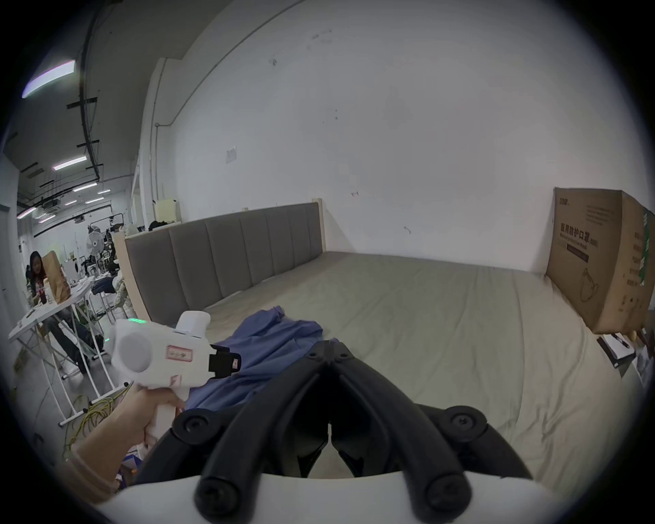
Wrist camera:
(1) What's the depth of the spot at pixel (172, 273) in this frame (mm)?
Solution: 555 mm
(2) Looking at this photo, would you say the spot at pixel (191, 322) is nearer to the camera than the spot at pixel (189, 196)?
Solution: yes
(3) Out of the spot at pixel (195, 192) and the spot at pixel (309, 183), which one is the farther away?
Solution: the spot at pixel (195, 192)
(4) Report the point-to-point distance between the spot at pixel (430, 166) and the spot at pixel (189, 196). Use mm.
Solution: 3263 mm
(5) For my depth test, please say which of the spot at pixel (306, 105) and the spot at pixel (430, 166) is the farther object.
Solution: the spot at pixel (306, 105)
